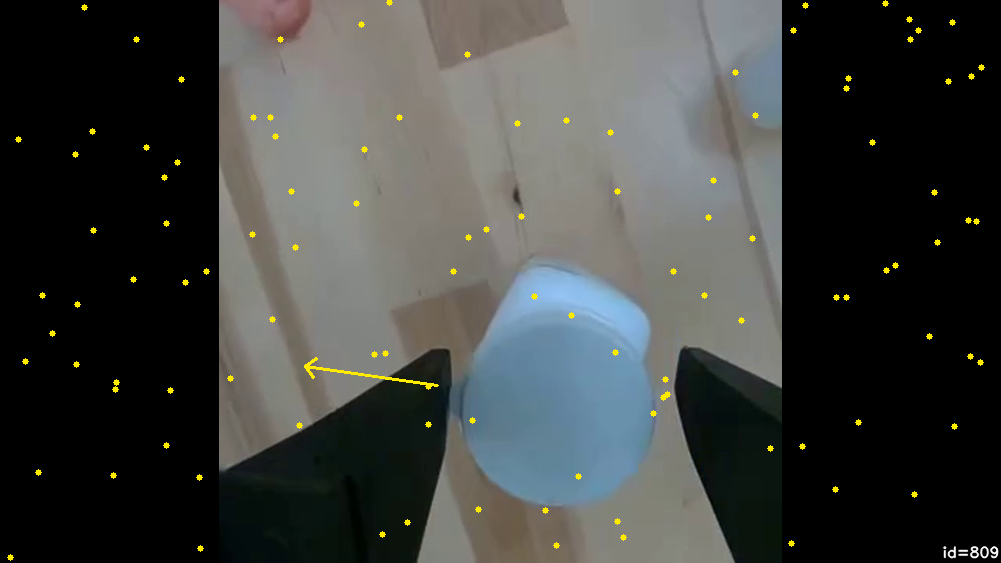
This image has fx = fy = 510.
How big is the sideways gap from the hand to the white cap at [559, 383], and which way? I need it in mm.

left by 3

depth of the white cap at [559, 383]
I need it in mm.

99

